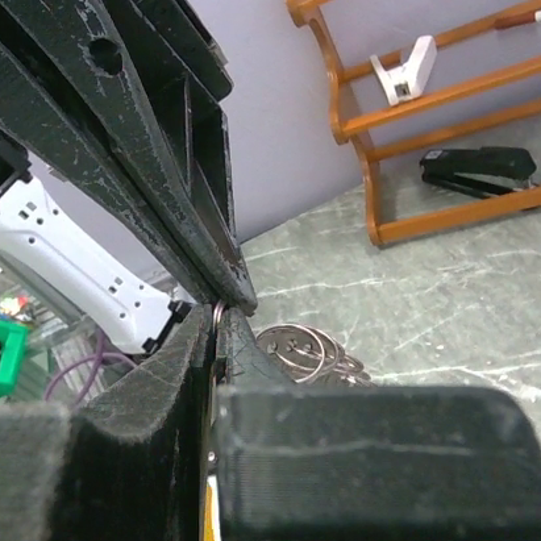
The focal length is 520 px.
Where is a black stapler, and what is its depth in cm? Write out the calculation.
Location: (445, 169)
Edge pixels: (423, 172), (535, 172)
Apparent size = 535 - 423 = 112 px
Physical size ≈ 14.0 cm
Depth = focal length * physical size / apparent size = 520 * 14.0 / 112 = 65.0 cm
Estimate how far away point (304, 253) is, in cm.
72.5
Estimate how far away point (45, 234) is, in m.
0.497
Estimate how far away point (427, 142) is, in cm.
70.7
